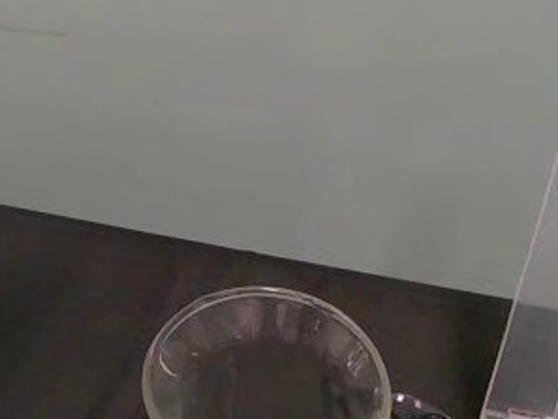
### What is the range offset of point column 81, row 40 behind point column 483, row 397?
Approx. 13.0 inches.

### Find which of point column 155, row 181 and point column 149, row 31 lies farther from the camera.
Point column 155, row 181.

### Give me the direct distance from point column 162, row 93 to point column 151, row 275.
Approx. 13.4 inches.

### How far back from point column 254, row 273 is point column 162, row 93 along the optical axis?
Approx. 11.9 inches.

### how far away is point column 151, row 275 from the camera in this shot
Approx. 14.7 inches.

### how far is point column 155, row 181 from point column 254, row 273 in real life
Approx. 15.5 inches.

